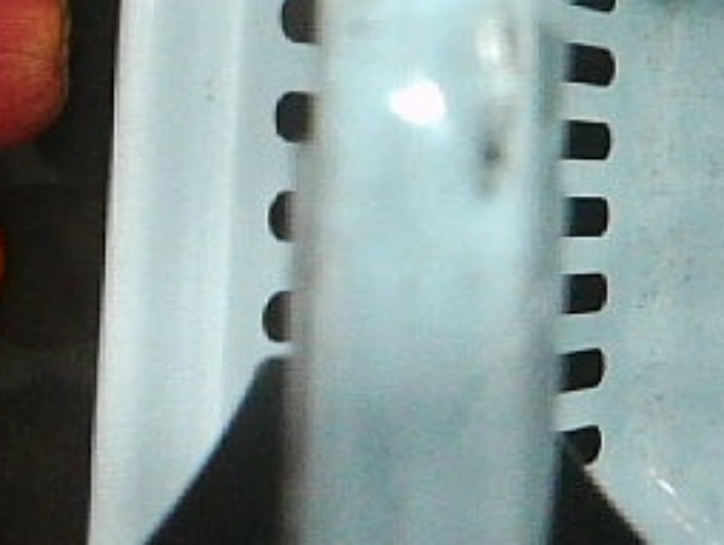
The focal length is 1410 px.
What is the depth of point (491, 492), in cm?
7.9
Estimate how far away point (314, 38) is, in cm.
23.6
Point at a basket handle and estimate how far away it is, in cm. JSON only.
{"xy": [434, 326], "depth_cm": 7.5}
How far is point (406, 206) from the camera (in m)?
0.073
